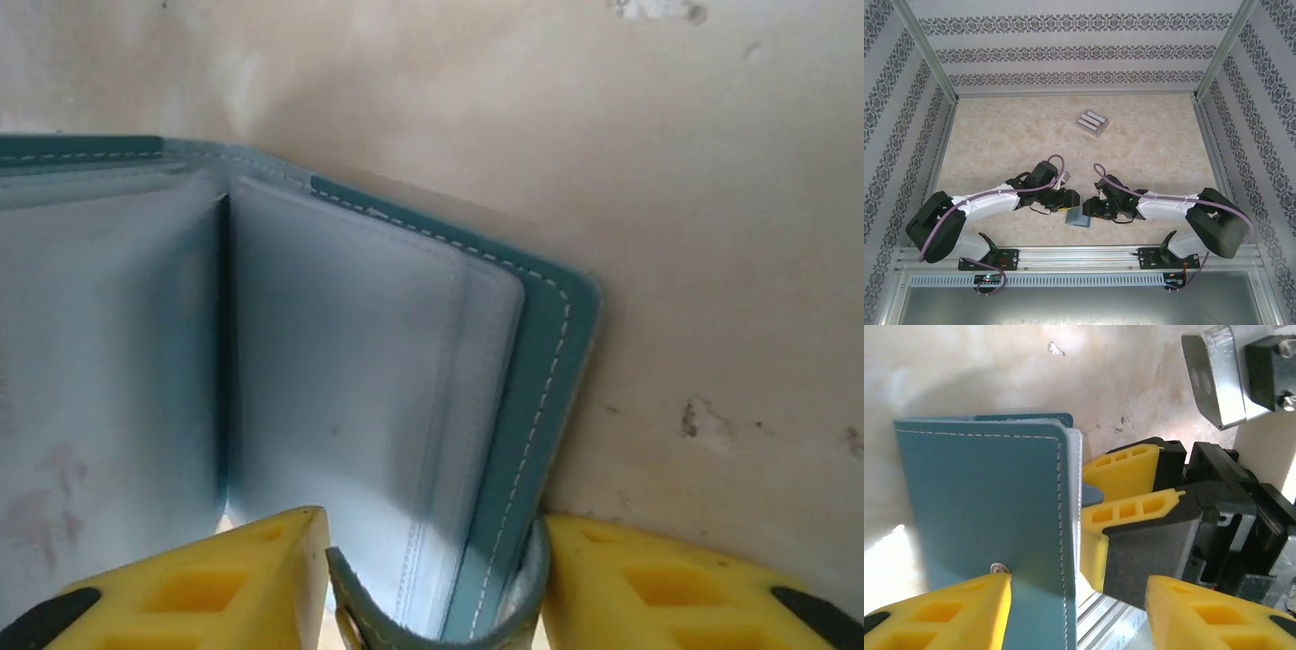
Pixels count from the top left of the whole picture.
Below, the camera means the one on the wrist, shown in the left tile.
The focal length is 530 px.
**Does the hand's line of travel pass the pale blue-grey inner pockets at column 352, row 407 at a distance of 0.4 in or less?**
no

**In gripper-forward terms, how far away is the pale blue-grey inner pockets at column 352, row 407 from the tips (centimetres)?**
1.8 cm

